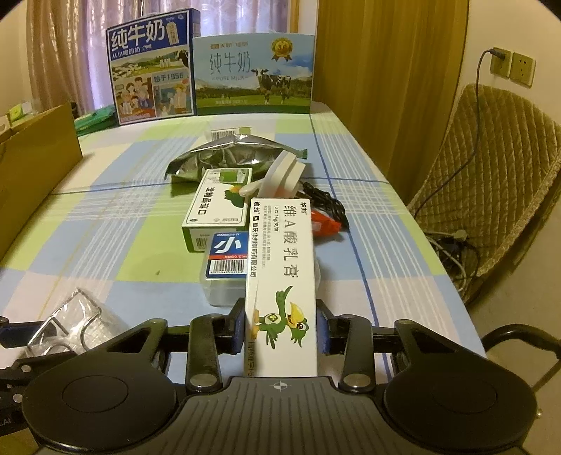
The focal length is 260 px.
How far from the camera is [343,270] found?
0.228m

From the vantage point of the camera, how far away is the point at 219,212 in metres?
0.237

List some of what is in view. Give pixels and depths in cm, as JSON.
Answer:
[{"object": "green cartoon bird", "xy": [273, 320], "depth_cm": 12.3}]

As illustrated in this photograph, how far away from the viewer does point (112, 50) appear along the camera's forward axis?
408mm

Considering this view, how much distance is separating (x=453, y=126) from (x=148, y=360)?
89.5cm

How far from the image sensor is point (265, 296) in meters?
0.129

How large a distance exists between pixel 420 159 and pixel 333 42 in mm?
523

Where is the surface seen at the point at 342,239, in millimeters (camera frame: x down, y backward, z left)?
(-2, -258, -62)

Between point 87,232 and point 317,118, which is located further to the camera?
point 317,118

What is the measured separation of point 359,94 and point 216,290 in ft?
2.419

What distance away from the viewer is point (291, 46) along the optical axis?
18.21 inches

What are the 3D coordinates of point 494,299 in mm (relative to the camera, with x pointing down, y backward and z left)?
(171, -569, -636)

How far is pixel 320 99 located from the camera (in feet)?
2.250

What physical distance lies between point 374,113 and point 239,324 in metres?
0.815

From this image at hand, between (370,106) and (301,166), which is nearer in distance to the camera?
(301,166)

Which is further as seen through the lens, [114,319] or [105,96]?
[105,96]

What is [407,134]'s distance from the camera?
768 millimetres

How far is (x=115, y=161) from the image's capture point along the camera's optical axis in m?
0.395
